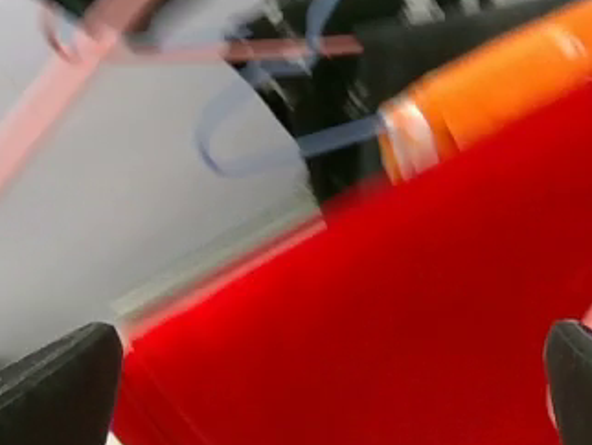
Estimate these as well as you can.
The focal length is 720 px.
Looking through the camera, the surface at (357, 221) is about 227 millimetres away.
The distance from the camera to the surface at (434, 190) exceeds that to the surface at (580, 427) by 105 millimetres.
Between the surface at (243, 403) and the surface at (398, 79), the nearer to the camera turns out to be the surface at (243, 403).
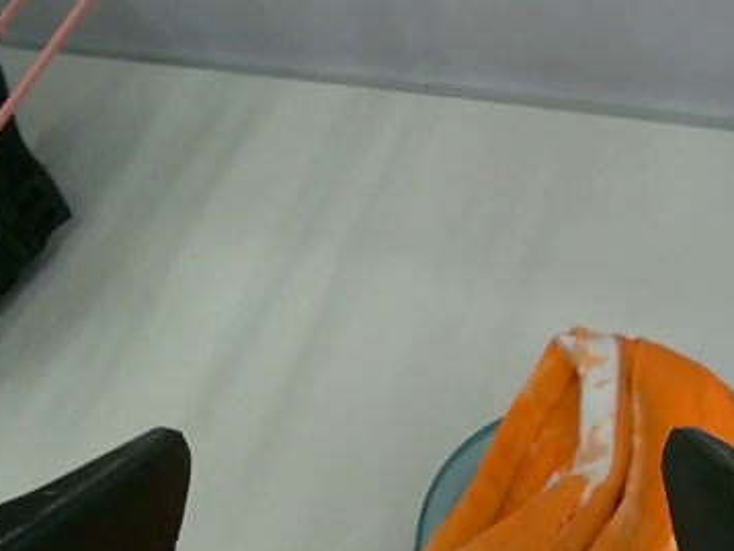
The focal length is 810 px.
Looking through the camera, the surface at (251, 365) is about 591 millimetres away.
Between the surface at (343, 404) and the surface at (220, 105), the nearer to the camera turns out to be the surface at (343, 404).
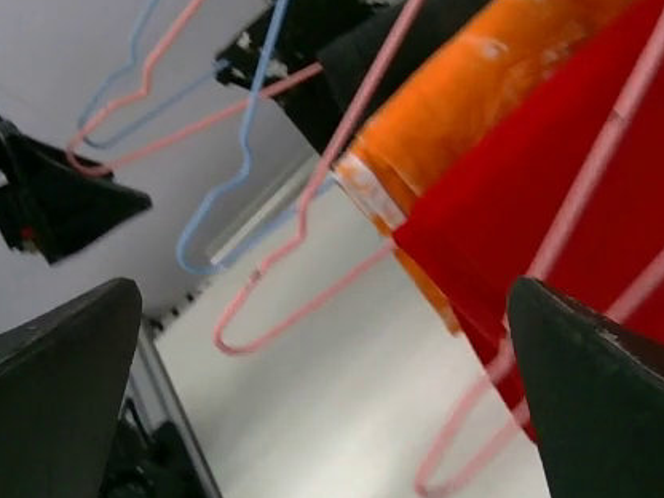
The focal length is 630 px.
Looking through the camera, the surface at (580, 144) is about 340 millimetres away.
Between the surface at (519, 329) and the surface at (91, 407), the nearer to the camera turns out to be the surface at (91, 407).
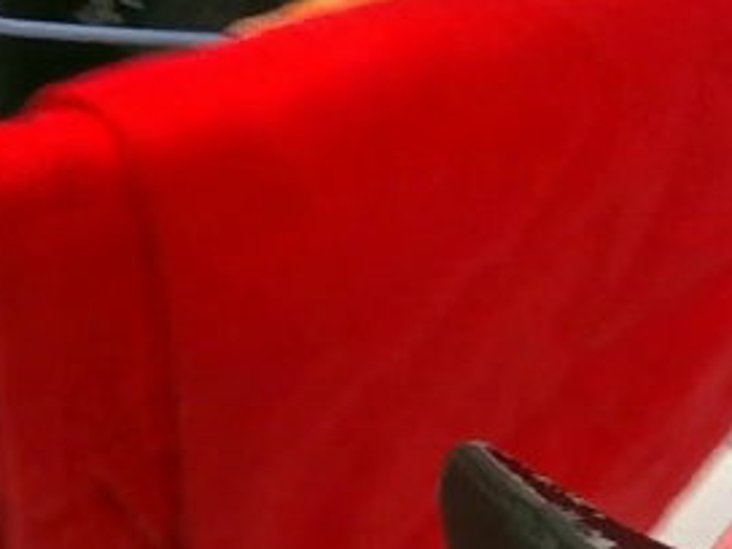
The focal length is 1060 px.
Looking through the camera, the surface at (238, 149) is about 155 millimetres away.
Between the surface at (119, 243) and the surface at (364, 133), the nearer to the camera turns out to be the surface at (119, 243).
